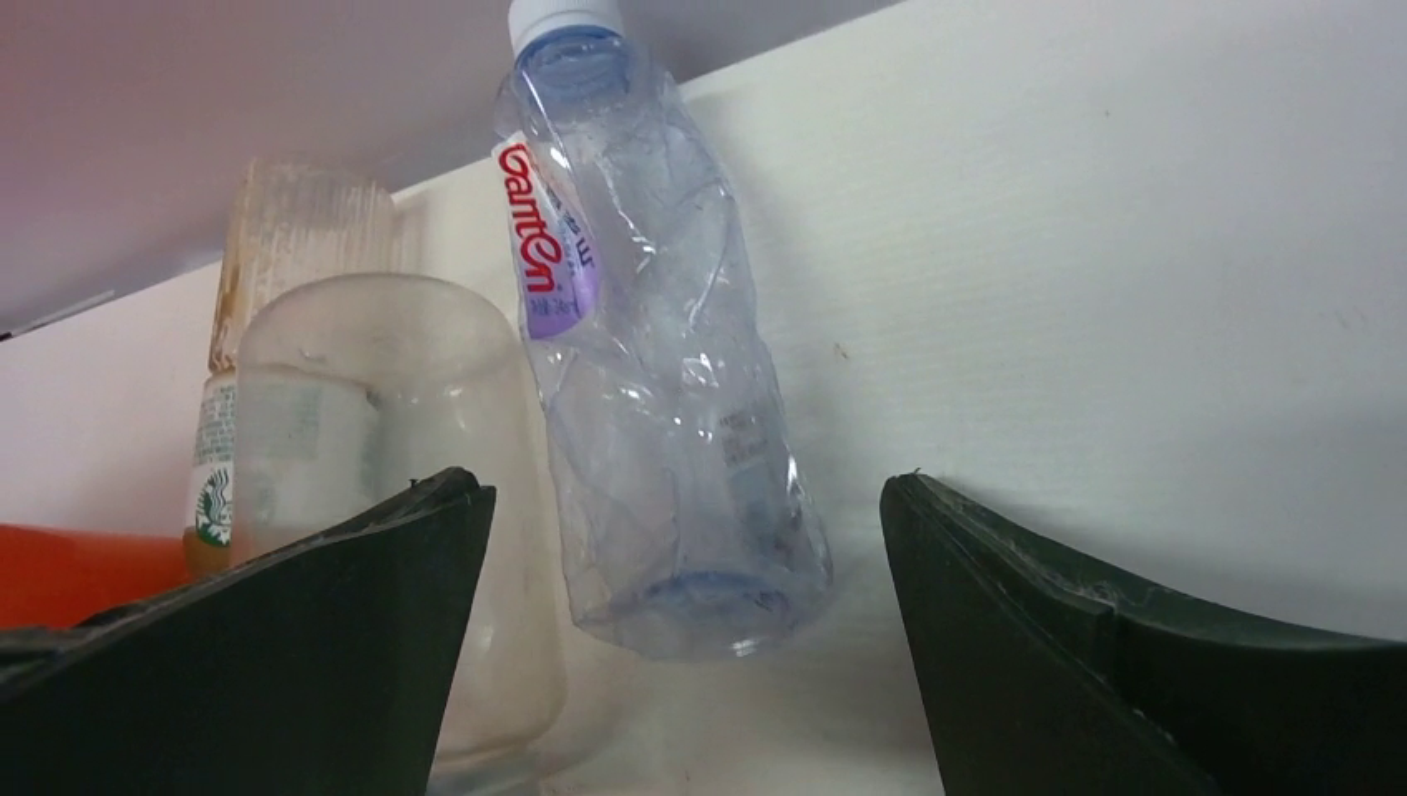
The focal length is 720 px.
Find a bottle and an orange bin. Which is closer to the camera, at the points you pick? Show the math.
Bottle: at (603, 103), depth ≈ 19.1 cm
Orange bin: at (75, 572), depth ≈ 22.3 cm
Compare the depths: 19.1 < 22.3
Closer: bottle
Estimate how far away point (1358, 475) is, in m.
0.117
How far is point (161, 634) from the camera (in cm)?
6.3
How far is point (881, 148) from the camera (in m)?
0.177
